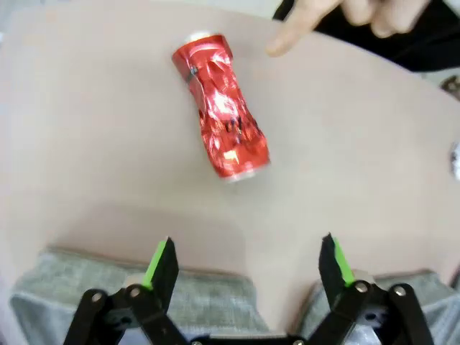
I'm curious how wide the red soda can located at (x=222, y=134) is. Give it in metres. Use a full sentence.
A gripper closing on the red soda can located at (x=222, y=134) needs an opening of about 0.04 m.

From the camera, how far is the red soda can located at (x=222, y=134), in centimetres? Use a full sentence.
In camera coordinates, the red soda can located at (x=222, y=134) has a depth of 21 cm.

